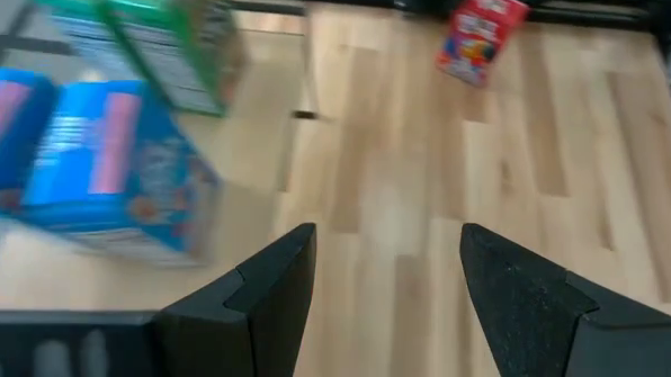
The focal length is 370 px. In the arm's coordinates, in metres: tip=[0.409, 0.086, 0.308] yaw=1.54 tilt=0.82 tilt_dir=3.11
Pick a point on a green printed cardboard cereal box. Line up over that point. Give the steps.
Green printed cardboard cereal box: pixel (171, 7)
Going straight down, the gripper lands at: (370, 328)
Error right in the picture ~ -0.125 m
Error up in the picture ~ 0.160 m
Picture right, in the arm's axes = (cos(yaw), sin(yaw)) = (cos(1.54), sin(1.54)) = (0.031, 1.000)
Picture up, in the arm's axes = (-sin(yaw), cos(yaw)) = (-1.000, 0.031)
Move = error right * picture right + error up * picture up = -0.125 * (0.031, 1.000) + 0.160 * (-1.000, 0.031) = (-0.164, -0.120) m
Goal = tip + move = (0.409, 0.086) + (-0.164, -0.120) = (0.245, -0.034) m
Distance to move = sqrt((-0.164)**2 + (-0.120)**2) = 0.203 m
Already lined up (within 0.02 m)? 0.203 >= 0.02, so no
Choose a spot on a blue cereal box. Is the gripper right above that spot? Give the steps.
Blue cereal box: pixel (122, 193)
Going straight down, the gripper lands at: (370, 328)
Error right in the picture ~ -0.120 m
Error up in the picture ~ 0.036 m
Picture right, in the arm's axes = (cos(yaw), sin(yaw)) = (cos(1.54), sin(1.54)) = (0.031, 1.000)
Picture up, in the arm's axes = (-sin(yaw), cos(yaw)) = (-1.000, 0.031)
Move = error right * picture right + error up * picture up = -0.120 * (0.031, 1.000) + 0.036 * (-1.000, 0.031) = (-0.040, -0.119) m
Goal = tip + move = (0.409, 0.086) + (-0.040, -0.119) = (0.369, -0.033) m
Distance to move = sqrt((-0.040)**2 + (-0.119)**2) = 0.126 m
Lined up (within 0.02 m)? 0.126 >= 0.02, so no
